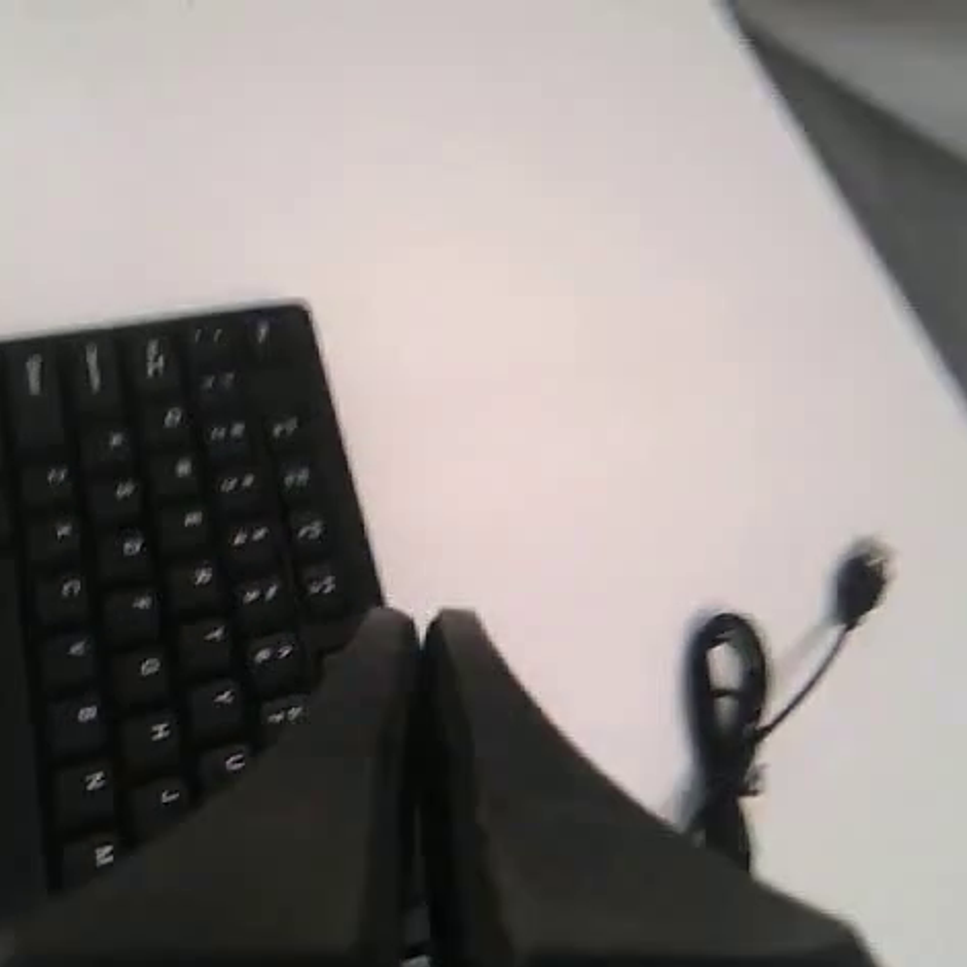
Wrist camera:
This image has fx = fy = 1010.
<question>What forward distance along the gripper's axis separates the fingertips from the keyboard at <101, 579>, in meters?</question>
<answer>0.177 m.</answer>
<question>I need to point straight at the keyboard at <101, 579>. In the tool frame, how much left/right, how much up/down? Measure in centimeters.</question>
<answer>Move the gripper 9.3 cm to the left and 7.1 cm down.</answer>
